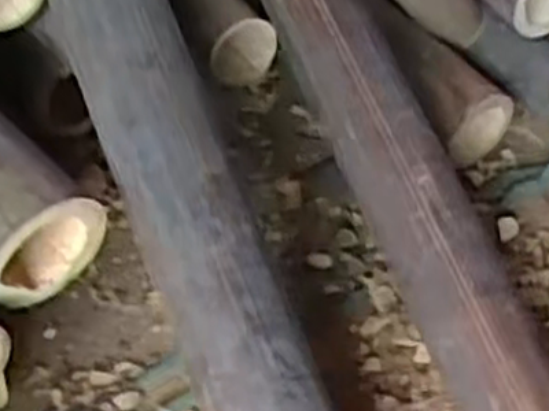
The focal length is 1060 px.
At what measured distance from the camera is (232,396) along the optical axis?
0.585 metres

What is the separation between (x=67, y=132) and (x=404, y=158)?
0.294 m

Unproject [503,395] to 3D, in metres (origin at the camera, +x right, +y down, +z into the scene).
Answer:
(0.134, 0.112, 0.611)

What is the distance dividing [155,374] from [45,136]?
10.29 inches

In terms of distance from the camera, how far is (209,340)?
0.591m

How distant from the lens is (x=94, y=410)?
68.7cm

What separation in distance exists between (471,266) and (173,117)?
204 mm

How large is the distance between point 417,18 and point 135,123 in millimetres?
327

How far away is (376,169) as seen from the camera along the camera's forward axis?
695mm

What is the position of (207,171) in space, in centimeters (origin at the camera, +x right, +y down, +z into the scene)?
(-3.8, -2.0, 62.6)

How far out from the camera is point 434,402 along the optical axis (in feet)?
2.265

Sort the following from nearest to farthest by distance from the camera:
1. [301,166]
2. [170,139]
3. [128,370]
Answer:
1. [170,139]
2. [128,370]
3. [301,166]

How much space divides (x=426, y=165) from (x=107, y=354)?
9.69 inches

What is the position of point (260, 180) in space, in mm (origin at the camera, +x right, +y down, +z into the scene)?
(-11, -20, 842)

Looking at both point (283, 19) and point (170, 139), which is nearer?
point (170, 139)

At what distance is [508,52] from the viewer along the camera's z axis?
35.11 inches

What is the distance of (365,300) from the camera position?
75.1 cm

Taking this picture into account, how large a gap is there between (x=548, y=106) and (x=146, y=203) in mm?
420

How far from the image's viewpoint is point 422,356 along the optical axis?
71.7cm

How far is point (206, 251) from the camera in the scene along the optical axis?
23.93 inches

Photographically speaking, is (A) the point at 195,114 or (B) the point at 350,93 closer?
(A) the point at 195,114

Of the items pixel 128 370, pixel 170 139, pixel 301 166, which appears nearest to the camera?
pixel 170 139
